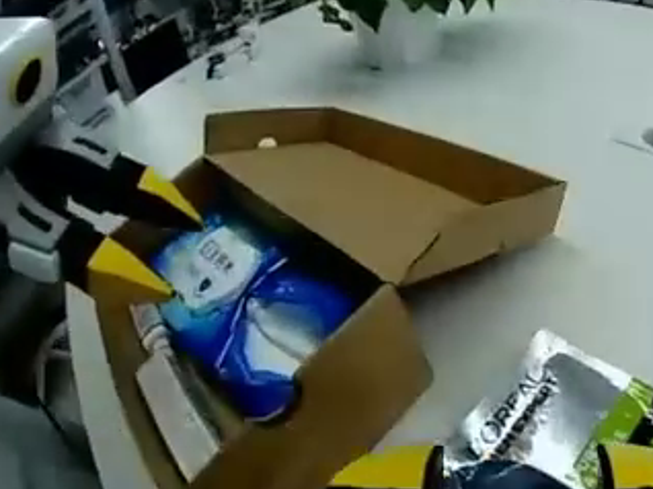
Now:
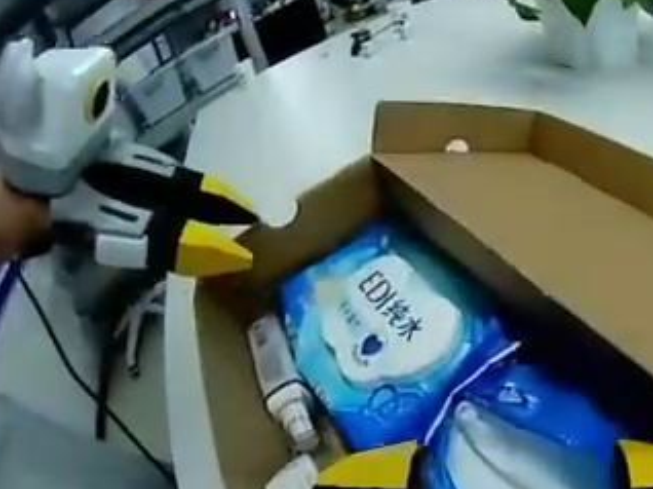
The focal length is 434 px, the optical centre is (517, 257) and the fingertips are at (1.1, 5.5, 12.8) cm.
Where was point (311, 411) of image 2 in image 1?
[170, 340]
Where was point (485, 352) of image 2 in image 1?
[266, 267]
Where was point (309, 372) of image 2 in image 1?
[168, 315]
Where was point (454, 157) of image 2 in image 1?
[265, 150]
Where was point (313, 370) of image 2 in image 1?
[170, 313]
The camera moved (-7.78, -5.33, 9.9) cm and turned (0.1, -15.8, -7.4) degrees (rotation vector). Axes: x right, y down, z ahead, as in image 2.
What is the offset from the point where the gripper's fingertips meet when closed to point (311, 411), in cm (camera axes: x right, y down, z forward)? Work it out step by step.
In image 1: (170, 340)
Lens distortion: too large to triangulate
Depth: about 22.4 cm
Right of the camera: about -12.2 cm
Down from the camera: about 9.1 cm
Offset = (right, down, depth) - fingertips = (-12.2, 9.1, 22.4) - (1.1, 5.5, 12.8) = (-13.3, 3.6, 9.6) cm
Between the fingers? no
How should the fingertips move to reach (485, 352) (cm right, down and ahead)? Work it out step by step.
In image 1: (266, 267)
Lens distortion: noticeable, but triangulation still works here
With the camera's turn undone = (266, 267) rotated by (-0.1, 15.8, 7.4) degrees = (407, 245)
Shift in y = 245 - 352 = -107 px
Pixels from centre = 245 - 257 = -12 px
Depth = (focal length * move down - pixels from centre * move ahead) / shift = (434 * (-5.33) - (-12) * 9.9) / (-107) = (-2313.22 - (-118.8)) / (-107) = -2194.42 / (-107) = 20.5 cm
Right of the camera = (x - centre x) * depth / focal length = (485 - 517) * 20.5 / 434 = -1.5 cm
Down from the camera = (y - centre y) * depth / focal length = (352 - 257) * 20.5 / 434 = 4.5 cm
Offset = (right, down, depth) - fingertips = (-1.5, 4.5, 20.5) - (1.1, 5.5, 12.8) = (-2.6, -1.0, 7.7) cm
Between the fingers? no
